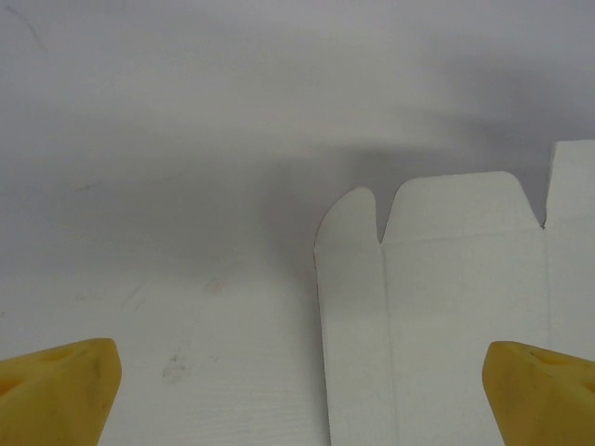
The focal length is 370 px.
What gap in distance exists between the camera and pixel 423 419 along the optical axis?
0.224m

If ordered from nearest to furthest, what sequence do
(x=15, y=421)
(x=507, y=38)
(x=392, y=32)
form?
1. (x=15, y=421)
2. (x=392, y=32)
3. (x=507, y=38)

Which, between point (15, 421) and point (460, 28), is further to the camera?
point (460, 28)

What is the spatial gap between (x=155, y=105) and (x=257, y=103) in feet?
0.240

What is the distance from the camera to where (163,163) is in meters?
0.244

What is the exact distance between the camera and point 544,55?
385 millimetres

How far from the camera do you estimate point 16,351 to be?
0.192m

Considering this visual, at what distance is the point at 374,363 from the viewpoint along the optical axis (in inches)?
8.69

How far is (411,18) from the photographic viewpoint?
35.0 centimetres

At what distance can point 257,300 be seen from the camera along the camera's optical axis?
0.232 metres

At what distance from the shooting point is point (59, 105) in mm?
239

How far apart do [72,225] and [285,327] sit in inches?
5.70

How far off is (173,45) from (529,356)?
0.962 feet

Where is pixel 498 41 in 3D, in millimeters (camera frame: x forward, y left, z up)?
(373, -211, 188)

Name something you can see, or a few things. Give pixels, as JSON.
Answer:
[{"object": "paper box", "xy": [446, 296]}]

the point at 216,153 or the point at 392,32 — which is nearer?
the point at 216,153

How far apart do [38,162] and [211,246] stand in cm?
11.9

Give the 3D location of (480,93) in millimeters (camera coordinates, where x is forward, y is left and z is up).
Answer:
(342, -176, 123)
